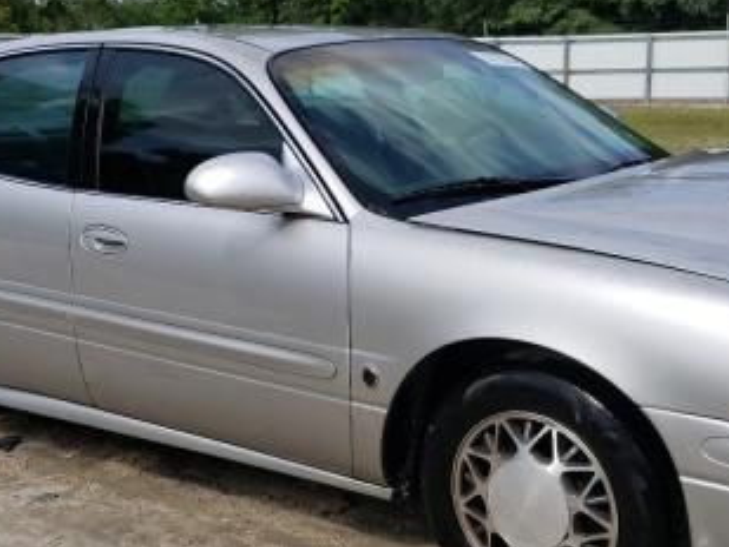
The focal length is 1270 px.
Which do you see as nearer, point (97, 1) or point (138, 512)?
point (138, 512)

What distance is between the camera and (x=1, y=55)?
4.71 m

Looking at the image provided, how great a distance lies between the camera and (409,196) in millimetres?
3506

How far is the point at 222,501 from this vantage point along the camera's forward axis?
167 inches

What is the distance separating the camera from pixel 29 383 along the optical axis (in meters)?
4.49

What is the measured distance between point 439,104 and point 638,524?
157 centimetres

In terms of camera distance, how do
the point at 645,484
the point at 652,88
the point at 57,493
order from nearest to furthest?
the point at 645,484 < the point at 57,493 < the point at 652,88

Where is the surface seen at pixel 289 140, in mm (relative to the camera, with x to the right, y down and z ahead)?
(-213, -378, 3642)

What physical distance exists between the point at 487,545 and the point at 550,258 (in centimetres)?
78

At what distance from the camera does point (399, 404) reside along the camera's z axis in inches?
132

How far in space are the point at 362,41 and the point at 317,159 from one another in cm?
80

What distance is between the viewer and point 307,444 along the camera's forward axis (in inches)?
143

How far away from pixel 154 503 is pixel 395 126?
4.99 feet

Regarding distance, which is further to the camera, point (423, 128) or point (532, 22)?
point (532, 22)

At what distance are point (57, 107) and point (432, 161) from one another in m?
1.41

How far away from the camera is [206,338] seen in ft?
12.3

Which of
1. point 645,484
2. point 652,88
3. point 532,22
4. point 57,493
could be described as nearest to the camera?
point 645,484

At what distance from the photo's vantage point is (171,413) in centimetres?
401

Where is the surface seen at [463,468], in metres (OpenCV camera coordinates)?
(0.26, 0.50, 3.24)

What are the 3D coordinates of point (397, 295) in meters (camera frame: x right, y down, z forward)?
(0.09, 0.06, 3.28)

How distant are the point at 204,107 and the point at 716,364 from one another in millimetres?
1863

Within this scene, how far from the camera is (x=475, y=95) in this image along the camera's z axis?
4.10 meters

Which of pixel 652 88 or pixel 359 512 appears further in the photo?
pixel 652 88
